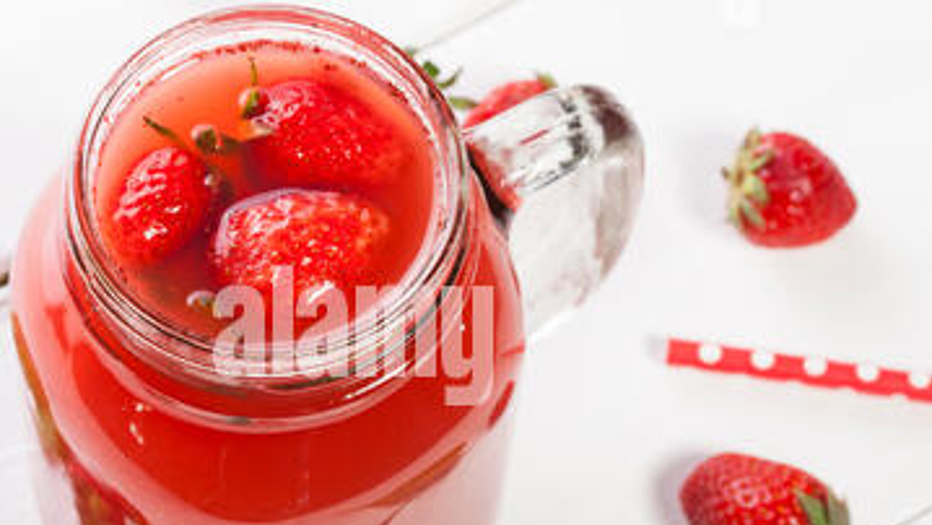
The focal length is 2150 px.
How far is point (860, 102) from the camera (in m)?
0.503
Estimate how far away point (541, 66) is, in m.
0.499
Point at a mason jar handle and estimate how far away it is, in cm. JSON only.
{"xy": [562, 193], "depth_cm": 43.8}
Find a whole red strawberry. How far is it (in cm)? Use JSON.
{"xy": [299, 240], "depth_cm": 35.0}
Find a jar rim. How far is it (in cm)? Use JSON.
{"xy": [279, 354], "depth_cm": 34.3}
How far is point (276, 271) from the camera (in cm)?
34.9
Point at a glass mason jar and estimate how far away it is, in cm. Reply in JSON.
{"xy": [305, 440], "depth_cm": 36.0}
